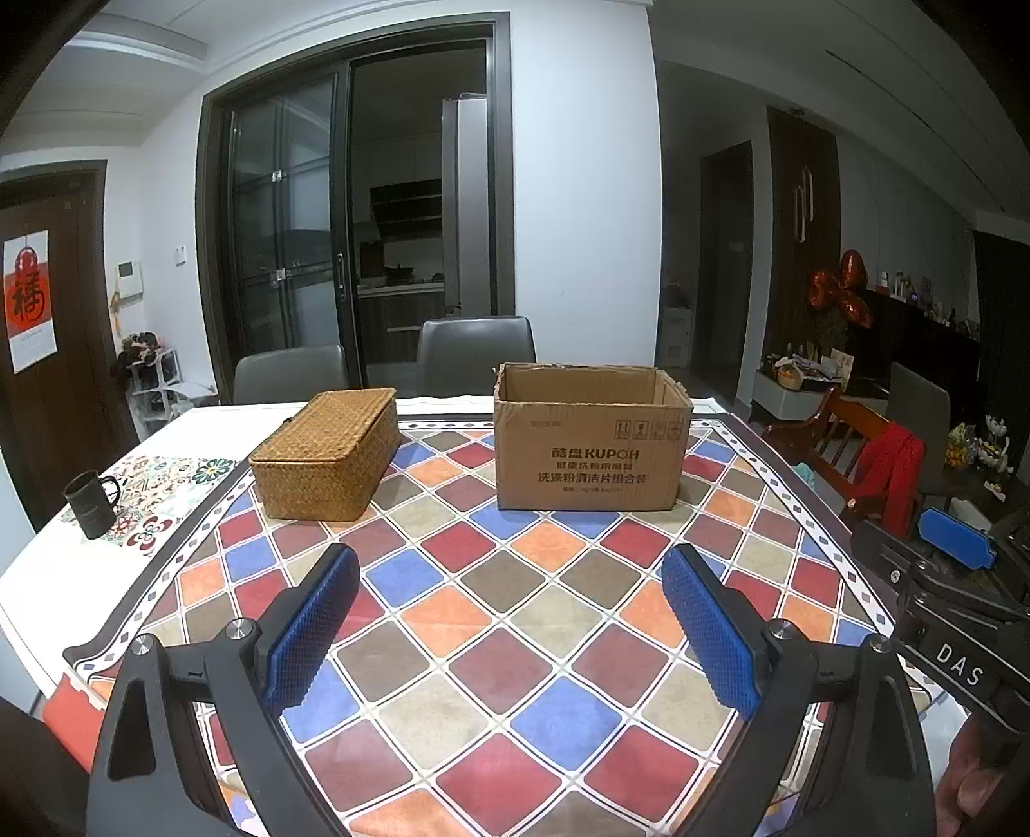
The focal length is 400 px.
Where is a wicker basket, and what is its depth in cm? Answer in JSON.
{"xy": [320, 466], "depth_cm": 44.5}
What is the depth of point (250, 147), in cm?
121.7
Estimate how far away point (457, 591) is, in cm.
38.2
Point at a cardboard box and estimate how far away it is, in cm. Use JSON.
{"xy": [580, 437], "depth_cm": 44.6}
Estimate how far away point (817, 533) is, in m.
0.415
